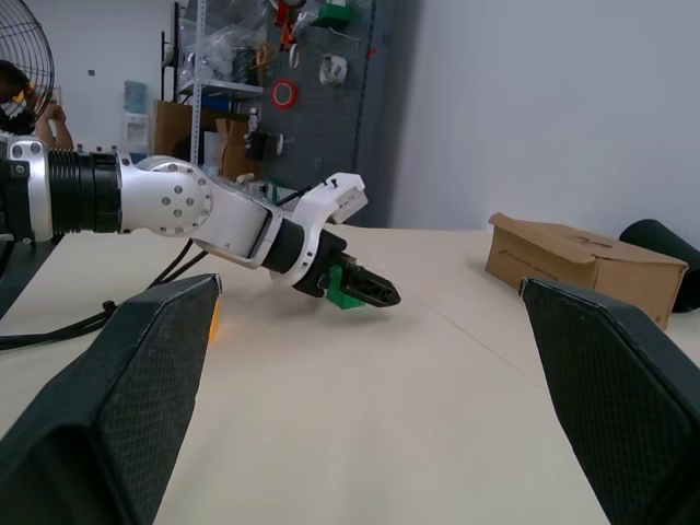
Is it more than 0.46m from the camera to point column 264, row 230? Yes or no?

no

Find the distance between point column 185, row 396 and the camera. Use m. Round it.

about 0.08m

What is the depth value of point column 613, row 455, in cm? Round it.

about 7cm

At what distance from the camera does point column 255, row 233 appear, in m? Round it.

about 0.35m

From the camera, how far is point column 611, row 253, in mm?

about 486mm

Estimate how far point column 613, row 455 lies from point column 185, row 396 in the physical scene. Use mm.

about 72mm

